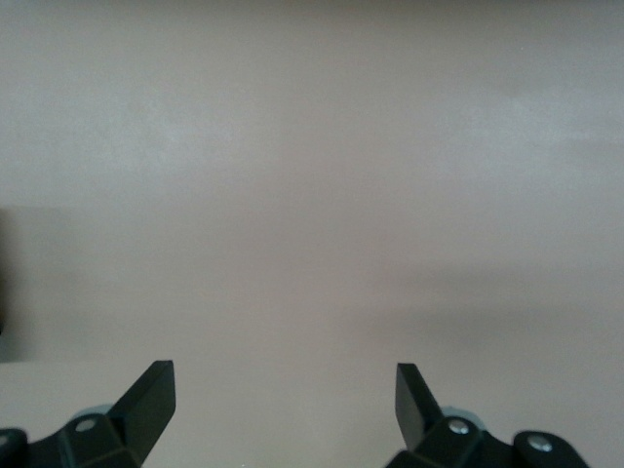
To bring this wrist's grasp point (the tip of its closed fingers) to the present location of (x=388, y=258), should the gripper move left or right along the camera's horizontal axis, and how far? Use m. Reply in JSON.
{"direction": "right", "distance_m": 0.128}

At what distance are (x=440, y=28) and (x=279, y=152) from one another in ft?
0.988

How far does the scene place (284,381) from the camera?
0.621 metres

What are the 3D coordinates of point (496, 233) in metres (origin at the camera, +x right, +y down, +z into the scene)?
(0.289, -0.003, 0.595)

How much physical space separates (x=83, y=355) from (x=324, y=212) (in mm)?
456

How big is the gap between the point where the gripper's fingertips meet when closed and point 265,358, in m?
0.477

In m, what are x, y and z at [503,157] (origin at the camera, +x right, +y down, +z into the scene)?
(0.293, -0.121, 0.581)

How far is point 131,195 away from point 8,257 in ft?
0.727

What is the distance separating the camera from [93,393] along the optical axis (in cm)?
61.8

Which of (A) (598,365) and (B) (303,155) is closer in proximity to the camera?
(B) (303,155)

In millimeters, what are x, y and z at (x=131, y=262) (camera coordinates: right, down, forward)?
(-289, 43, 592)

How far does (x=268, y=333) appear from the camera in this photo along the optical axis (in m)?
0.610

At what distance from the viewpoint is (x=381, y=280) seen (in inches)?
23.69

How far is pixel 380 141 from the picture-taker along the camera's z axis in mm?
575

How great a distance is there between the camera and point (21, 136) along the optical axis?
565mm

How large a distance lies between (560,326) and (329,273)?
39.2 cm

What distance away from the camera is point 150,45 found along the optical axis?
552 millimetres

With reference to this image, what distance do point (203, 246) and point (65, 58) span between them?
13.41 inches

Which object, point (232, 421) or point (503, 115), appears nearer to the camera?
point (503, 115)

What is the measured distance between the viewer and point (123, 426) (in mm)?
114

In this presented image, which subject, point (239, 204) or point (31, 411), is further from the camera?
point (31, 411)

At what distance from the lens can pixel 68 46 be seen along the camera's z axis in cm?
55.0

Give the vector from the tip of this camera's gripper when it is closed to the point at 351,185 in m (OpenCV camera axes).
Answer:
(0.068, -0.136, 0.419)

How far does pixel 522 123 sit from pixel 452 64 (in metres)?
0.140

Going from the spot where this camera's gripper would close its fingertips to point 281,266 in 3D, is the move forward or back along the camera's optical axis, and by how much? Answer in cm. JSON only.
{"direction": "forward", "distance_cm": 43.2}
